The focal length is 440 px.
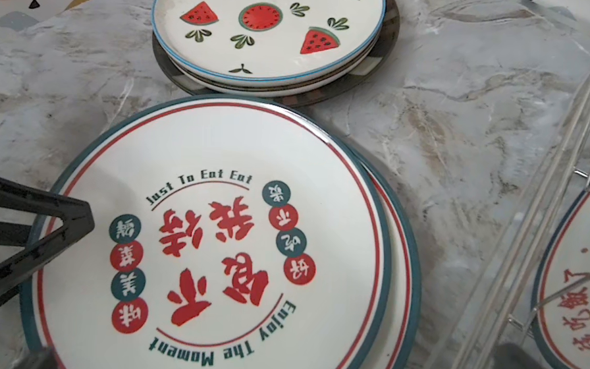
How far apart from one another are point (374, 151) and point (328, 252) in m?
0.099

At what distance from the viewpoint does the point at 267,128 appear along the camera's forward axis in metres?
0.305

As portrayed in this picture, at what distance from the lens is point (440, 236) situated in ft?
0.967

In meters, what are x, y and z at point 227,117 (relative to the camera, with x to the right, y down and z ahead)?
(-0.048, -0.045, 0.307)

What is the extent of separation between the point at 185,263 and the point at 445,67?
265 mm

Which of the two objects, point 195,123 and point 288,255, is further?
point 195,123

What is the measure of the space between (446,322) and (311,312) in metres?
0.079

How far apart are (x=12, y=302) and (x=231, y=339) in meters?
0.147

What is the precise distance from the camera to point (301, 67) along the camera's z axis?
0.341m

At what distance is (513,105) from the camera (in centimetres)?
35.3

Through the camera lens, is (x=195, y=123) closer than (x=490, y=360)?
No

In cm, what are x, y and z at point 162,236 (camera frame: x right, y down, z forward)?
(-8.1, 2.8, 27.2)

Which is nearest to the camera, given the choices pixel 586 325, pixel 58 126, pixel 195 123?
pixel 586 325

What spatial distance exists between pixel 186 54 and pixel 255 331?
0.697 ft

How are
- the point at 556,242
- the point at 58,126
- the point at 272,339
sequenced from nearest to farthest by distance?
the point at 272,339
the point at 556,242
the point at 58,126

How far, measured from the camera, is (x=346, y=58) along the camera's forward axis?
328 mm

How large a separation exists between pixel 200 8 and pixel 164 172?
0.575 ft

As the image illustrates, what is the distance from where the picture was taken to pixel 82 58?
41.0 centimetres

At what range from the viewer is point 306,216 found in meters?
0.279

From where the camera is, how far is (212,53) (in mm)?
353

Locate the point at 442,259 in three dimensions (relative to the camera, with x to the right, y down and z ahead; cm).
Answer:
(9.0, 4.1, 28.6)

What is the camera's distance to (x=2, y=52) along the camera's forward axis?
0.420 metres

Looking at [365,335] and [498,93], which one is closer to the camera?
[365,335]
